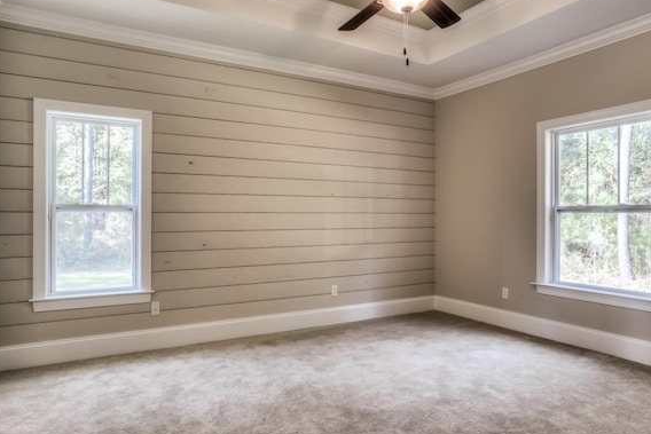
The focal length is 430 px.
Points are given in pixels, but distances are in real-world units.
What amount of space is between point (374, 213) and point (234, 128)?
6.05 ft

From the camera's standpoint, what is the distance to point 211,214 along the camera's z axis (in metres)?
3.94

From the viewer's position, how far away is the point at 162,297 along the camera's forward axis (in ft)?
12.2

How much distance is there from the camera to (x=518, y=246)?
14.4 ft

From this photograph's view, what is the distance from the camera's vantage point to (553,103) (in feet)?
13.4

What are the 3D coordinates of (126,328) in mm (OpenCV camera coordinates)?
(-1699, 951, 3602)

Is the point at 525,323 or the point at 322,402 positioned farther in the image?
the point at 525,323

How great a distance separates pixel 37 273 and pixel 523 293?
437cm

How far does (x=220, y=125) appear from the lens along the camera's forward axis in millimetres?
3995

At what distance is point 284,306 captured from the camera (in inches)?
171

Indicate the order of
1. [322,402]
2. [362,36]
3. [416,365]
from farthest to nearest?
[362,36]
[416,365]
[322,402]

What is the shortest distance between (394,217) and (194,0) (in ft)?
9.98

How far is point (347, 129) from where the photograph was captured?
473 centimetres

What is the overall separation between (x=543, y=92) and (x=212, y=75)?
3162mm

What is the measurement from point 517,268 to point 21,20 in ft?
16.0

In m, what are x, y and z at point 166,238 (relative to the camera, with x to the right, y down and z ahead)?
(-1.40, 0.19, 3.74)

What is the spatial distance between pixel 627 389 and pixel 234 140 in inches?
145

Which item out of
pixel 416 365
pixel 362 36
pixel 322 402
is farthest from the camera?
pixel 362 36

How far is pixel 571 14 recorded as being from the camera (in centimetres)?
331

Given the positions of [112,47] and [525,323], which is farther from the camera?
[525,323]

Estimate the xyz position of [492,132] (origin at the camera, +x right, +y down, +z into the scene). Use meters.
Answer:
(1.81, -0.92, 4.66)

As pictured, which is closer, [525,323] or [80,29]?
[80,29]

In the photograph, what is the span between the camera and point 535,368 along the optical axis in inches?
129
